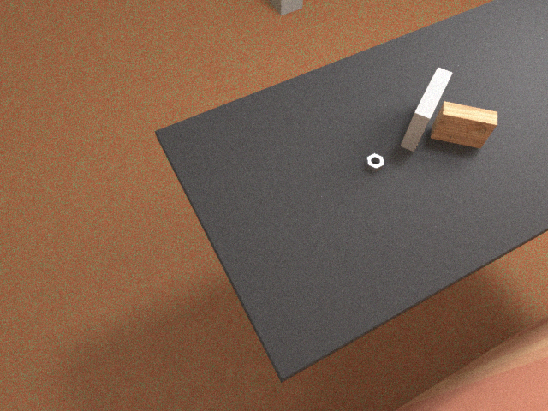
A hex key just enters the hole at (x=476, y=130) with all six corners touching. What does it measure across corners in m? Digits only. 0.041
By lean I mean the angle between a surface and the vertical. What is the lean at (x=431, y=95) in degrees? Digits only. 90
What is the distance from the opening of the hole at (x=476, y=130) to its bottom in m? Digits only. 0.015
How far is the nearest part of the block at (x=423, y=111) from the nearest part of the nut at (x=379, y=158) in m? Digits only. 0.065
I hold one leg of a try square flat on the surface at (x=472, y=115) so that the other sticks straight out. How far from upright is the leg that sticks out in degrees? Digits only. 1
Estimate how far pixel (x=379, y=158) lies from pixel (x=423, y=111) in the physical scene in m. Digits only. 0.129
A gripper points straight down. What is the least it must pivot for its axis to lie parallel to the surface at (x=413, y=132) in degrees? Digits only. 0
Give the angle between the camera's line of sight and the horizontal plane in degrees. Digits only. 61
